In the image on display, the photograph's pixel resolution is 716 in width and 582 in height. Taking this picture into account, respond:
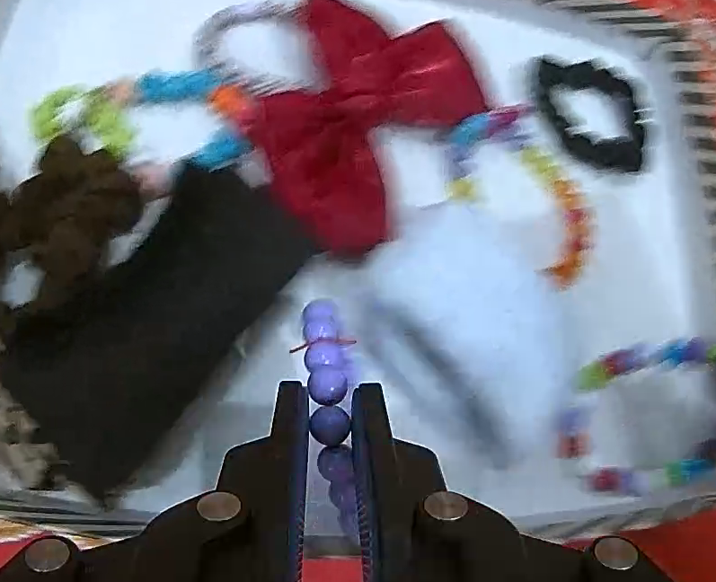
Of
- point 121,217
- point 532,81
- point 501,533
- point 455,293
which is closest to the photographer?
point 501,533

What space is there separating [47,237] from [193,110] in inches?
2.95

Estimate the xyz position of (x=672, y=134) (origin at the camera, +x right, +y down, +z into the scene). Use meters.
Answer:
(0.158, -0.076, 0.237)

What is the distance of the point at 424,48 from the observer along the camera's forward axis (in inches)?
7.80

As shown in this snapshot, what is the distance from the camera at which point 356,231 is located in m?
0.181

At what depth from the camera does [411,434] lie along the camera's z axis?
7.23 inches

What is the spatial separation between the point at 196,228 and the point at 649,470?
0.647 ft

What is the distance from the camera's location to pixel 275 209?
17.2 cm

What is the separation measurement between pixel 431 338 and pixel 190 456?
0.281ft

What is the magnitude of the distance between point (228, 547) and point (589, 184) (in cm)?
21.0

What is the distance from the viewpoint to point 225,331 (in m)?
0.155

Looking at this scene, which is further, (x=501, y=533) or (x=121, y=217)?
(x=121, y=217)

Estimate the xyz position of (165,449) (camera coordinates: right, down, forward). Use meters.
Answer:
(-0.061, 0.051, 0.165)

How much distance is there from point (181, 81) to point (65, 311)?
0.341ft

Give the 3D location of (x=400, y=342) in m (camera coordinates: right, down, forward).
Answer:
(0.013, 0.016, 0.169)

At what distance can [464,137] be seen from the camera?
0.196 m

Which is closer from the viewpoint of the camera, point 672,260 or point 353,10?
point 353,10

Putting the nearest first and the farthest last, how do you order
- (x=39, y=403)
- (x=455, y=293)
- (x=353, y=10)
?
(x=39, y=403) → (x=455, y=293) → (x=353, y=10)

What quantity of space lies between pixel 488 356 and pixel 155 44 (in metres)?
0.173

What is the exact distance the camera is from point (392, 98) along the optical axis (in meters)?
0.191

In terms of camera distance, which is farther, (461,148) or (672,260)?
(672,260)

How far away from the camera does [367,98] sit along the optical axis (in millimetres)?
185

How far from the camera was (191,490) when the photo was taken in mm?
164
